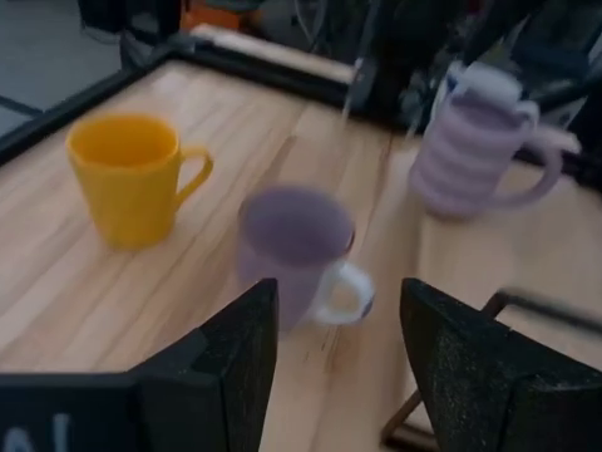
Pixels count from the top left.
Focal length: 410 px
From this vantage point, how far off is the orange mug at <133, 176> in cm? No need to be exact. 32 cm
From this vantage point, how far off is pixel <4, 42> in cm? No need to be exact. 232 cm
From this vantage point, how far off is the white handle at <364, 293> in cm? No need to be exact. 29 cm
From this vantage point, how far off is pixel <561, 266> in cm? No need to be exact. 41 cm
From this vantage point, how far off is pixel <161, 32> in cm? No need to be exact. 261 cm
